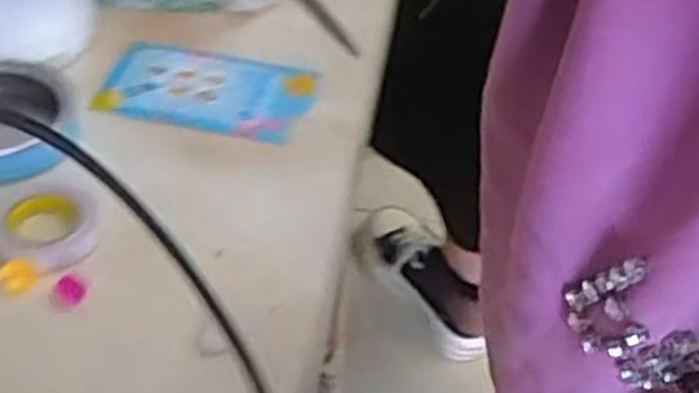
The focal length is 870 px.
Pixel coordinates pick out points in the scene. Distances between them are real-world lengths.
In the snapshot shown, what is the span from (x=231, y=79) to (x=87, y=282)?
0.696ft

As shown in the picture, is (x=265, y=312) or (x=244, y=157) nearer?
(x=265, y=312)

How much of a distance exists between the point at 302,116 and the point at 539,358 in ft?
1.240

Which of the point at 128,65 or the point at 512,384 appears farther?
the point at 128,65

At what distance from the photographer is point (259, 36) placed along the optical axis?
0.699 metres

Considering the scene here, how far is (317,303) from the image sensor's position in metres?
0.488

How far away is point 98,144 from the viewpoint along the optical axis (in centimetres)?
56.4

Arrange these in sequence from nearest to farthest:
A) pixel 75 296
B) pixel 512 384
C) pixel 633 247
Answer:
pixel 633 247 < pixel 512 384 < pixel 75 296

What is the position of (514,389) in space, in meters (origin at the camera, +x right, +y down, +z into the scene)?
(0.055, 0.064, 0.283)

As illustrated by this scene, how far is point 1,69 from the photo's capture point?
58.7 cm

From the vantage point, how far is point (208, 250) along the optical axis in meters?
0.509

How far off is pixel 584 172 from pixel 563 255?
0.028 metres

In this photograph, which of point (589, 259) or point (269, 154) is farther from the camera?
point (269, 154)

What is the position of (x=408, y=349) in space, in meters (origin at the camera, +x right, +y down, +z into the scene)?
(0.073, 0.188, 1.054)

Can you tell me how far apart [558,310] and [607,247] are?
0.086ft

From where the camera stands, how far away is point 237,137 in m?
0.586

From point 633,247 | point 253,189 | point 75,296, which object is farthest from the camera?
point 253,189

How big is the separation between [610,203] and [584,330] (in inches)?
1.46

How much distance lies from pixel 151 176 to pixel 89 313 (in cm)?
11.4

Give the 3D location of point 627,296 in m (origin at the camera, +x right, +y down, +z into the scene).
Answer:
(0.071, 0.026, 0.219)

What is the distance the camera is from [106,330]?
0.462 m

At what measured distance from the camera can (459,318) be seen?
103.1 centimetres

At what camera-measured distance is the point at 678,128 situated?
205 mm
